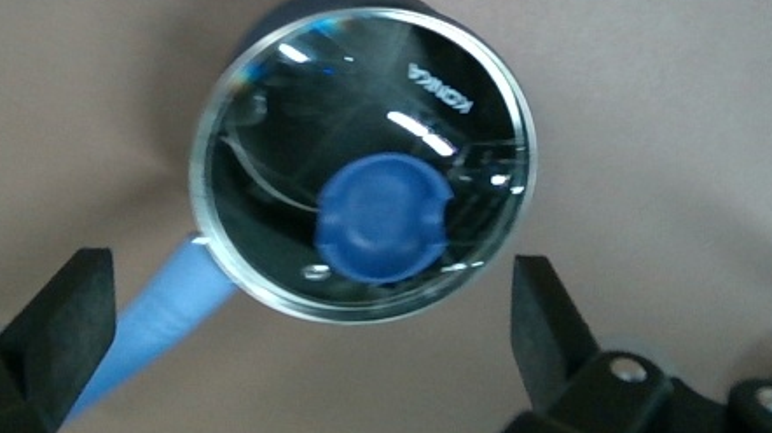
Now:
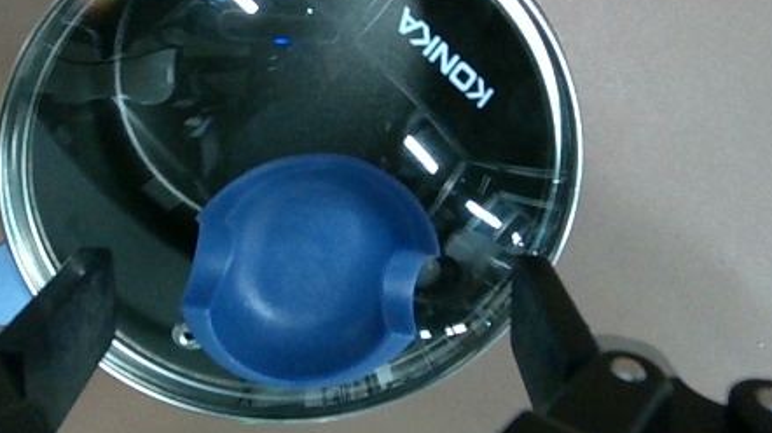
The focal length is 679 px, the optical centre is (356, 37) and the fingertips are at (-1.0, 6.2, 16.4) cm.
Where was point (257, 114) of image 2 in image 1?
[329, 136]
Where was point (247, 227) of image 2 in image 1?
[346, 199]
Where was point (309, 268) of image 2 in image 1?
[382, 216]
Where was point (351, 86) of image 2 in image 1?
[388, 110]
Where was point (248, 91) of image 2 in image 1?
[326, 123]
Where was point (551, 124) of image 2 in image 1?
[509, 116]
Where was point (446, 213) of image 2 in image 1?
[458, 178]
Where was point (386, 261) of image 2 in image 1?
[423, 205]
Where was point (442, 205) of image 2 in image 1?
[455, 173]
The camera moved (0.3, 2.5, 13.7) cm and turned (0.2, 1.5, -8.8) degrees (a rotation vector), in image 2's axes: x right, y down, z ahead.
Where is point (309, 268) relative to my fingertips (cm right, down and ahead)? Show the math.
Match in image 1: (382, 216)
Lens distortion: small
Without the rotation = (382, 216) rotated by (-0.2, -1.5, 8.8) degrees = (336, 219)
Shift in y = 219 - 268 = -49 px
Pixels from centre = 219 - 37 = 182 px
Depth = (focal length × move down - pixels from centre × move ahead) / shift = (679 × 2.5 - 182 × 13.7) / (-49) = (1697.5 - 2493.4) / (-49) = -795.9 / (-49) = 16.2 cm
Right of the camera = (x - centre x) × depth / focal length = (309 - 356) × 16.2 / 679 = -1.1 cm
Down from the camera = (y - centre y) × depth / focal length = (268 - 37) × 16.2 / 679 = 5.5 cm
From the fingertips = (right, down, depth) - fingertips = (-1.1, 5.5, 16.2) - (-1.0, 6.2, 16.4) = (-0.1, -0.7, -0.2) cm
Between the fingers? yes
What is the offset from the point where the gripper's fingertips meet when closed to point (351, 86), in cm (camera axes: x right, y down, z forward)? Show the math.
Match in image 1: (388, 110)
Lens distortion: small
Without the rotation = (388, 110) rotated by (-0.2, -1.5, 8.8) degrees = (359, 115)
Shift in y = 115 - 86 = 29 px
Pixels from centre = 115 - 37 = 78 px
Depth = (focal length × move down - pixels from centre × move ahead) / shift = (679 × 2.5 - 78 × 13.7) / 29 = (1697.5 - 1068.6) / 29 = 628.9 / 29 = 21.7 cm
Right of the camera = (x - centre x) × depth / focal length = (351 - 356) × 21.7 / 679 = -0.2 cm
Down from the camera = (y - centre y) × depth / focal length = (86 - 37) × 21.7 / 679 = 1.6 cm
From the fingertips = (right, down, depth) - fingertips = (-0.2, 1.6, 21.7) - (-1.0, 6.2, 16.4) = (0.8, -4.6, 5.3) cm
Between the fingers? no
